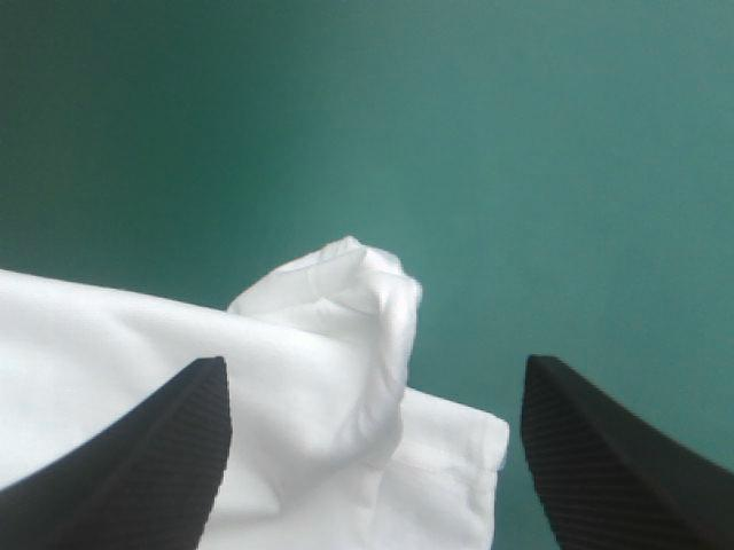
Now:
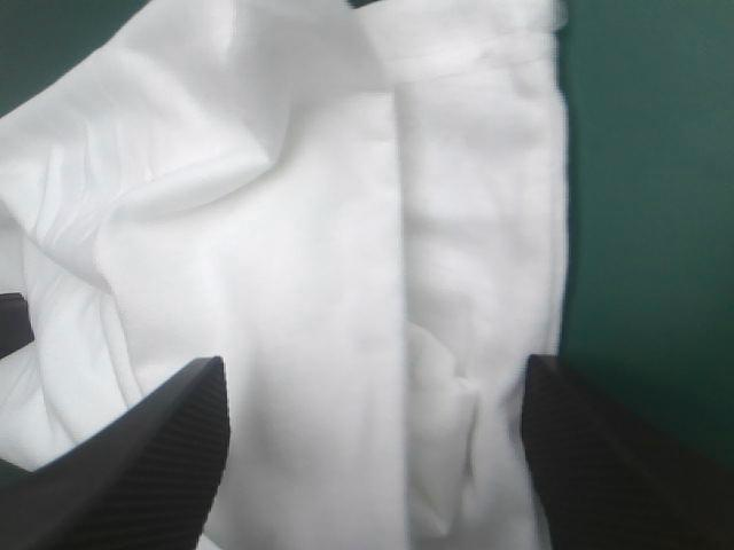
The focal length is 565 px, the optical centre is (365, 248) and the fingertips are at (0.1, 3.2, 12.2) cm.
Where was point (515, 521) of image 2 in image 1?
out of view
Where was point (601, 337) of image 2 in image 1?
out of view
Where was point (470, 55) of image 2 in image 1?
[443, 463]
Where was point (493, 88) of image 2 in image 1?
[452, 494]
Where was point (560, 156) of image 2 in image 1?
out of view
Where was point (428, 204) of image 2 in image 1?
out of view
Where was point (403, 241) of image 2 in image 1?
out of view
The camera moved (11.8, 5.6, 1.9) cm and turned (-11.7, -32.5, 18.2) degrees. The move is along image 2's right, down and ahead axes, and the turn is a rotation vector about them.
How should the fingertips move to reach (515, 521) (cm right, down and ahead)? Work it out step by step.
Same point in image 1: out of view, so can't triangulate
Estimated depth ≈ 12.9 cm
Right of the camera = (x - centre x) * depth / focal length = (515 - 365) * 12.9 / 565 = 3.4 cm
Down from the camera = (y - centre y) * depth / focal length = (521 - 248) * 12.9 / 565 = 6.2 cm
From the fingertips = (right, down, depth) - fingertips = (3.4, 6.2, 12.9) - (0.1, 3.2, 12.2) = (3.3, 3.0, 0.7) cm
Is that point where the fingertips would close? no
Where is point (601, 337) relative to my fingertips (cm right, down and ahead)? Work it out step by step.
Same point in image 1: out of view, so can't triangulate
Estimated depth ≈ 12.0 cm
Right of the camera = (x - centre x) * depth / focal length = (601 - 365) * 12.0 / 565 = 5.0 cm
Down from the camera = (y - centre y) * depth / focal length = (337 - 248) * 12.0 / 565 = 1.9 cm
From the fingertips = (right, down, depth) - fingertips = (5.0, 1.9, 12.0) - (0.1, 3.2, 12.2) = (4.9, -1.3, -0.2) cm
Is that point where the fingertips would close? maybe
